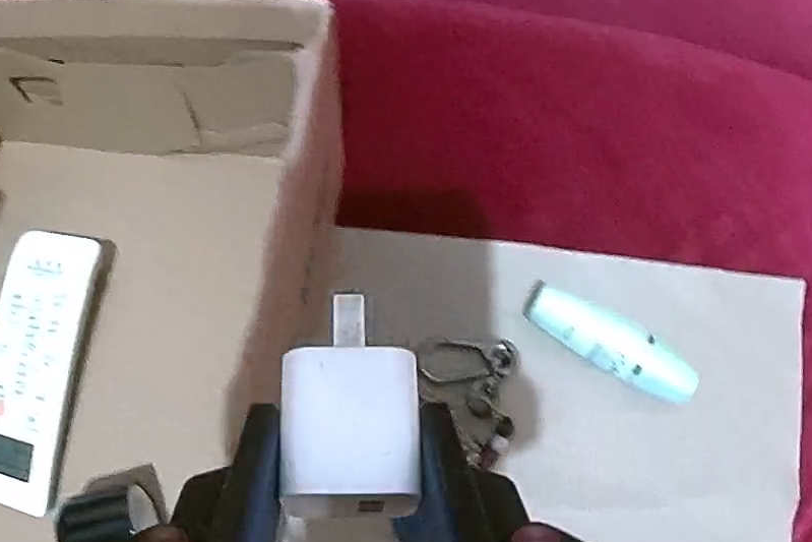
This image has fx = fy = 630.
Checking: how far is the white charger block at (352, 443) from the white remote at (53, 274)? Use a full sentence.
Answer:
A straight line from the white charger block at (352, 443) to the white remote at (53, 274) would be 22cm long.
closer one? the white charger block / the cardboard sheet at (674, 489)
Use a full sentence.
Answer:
Weighing the white charger block against the cardboard sheet at (674, 489) for camera distance, the nearer is the white charger block.
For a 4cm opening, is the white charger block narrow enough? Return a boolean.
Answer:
true
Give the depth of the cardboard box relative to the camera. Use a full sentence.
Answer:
The cardboard box has a depth from the camera of 30cm.
